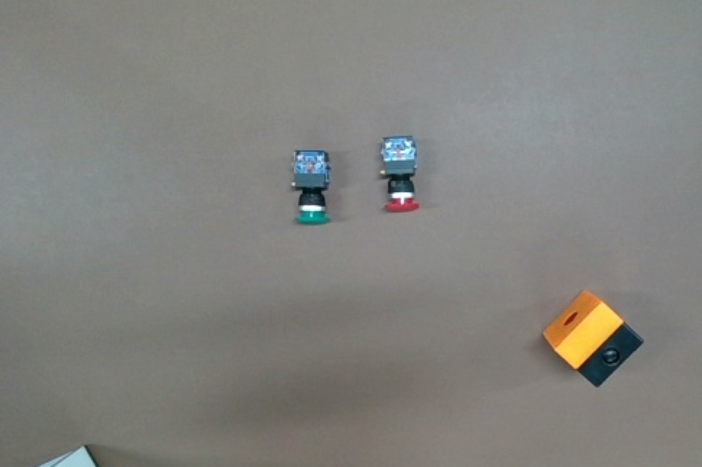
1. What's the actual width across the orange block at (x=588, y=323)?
roughly 7.3 cm
